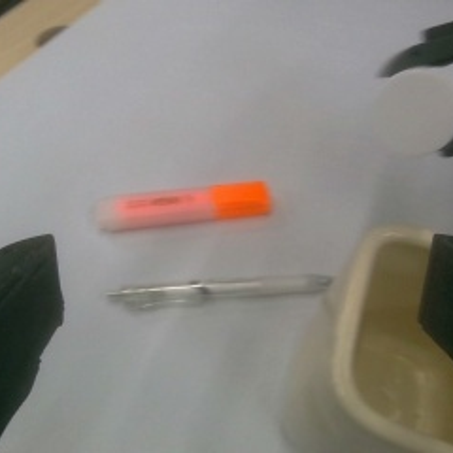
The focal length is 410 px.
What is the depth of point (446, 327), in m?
0.08
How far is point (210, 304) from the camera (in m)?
0.26
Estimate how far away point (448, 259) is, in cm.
8.2
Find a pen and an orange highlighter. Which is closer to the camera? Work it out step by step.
Pen: pixel (140, 297), depth: about 25.2 cm
Orange highlighter: pixel (234, 201), depth: about 28.2 cm
Compare the depths: 25.2 < 28.2
Closer: pen
